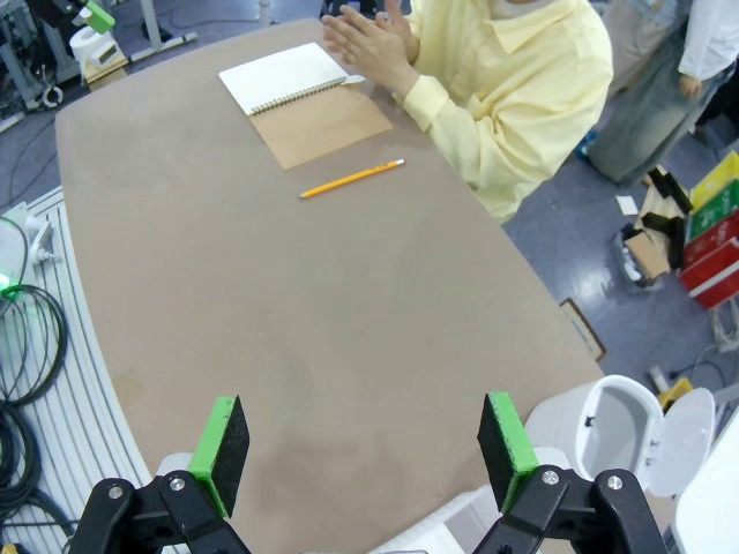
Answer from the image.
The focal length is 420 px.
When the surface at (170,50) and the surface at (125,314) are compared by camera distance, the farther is the surface at (170,50).
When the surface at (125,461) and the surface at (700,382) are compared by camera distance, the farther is the surface at (700,382).
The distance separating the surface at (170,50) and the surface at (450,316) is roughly 91.4 in.
